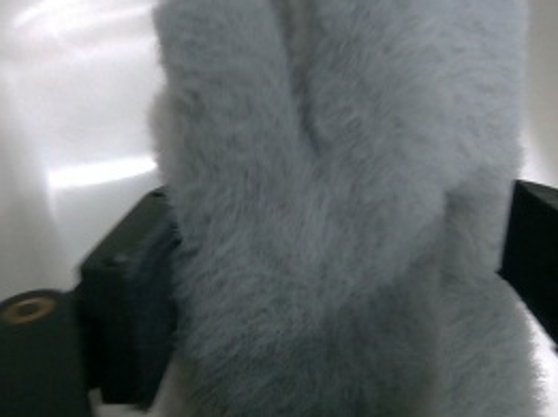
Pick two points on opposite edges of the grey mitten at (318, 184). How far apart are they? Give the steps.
Physical size ≈ 6.9 cm
Endpoints: (168, 191), (514, 177)
Size in pixels = sqrt((514 - 168)^2 + (191 - 177)^2) = 346 px
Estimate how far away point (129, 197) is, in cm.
16.1
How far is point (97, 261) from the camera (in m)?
0.07
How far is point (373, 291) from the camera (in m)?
0.08
